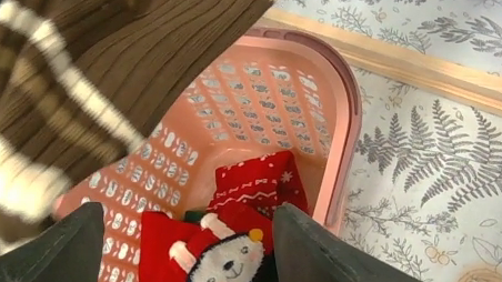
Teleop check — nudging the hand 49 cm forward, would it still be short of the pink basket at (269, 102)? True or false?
false
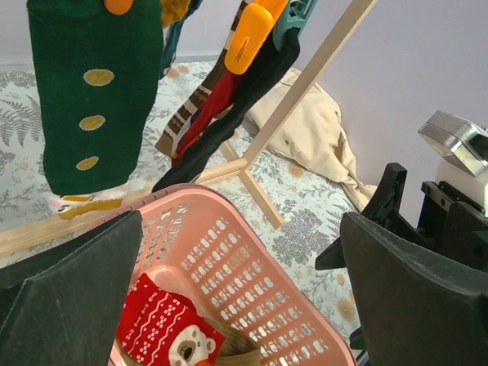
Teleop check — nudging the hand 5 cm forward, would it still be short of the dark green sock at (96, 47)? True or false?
true
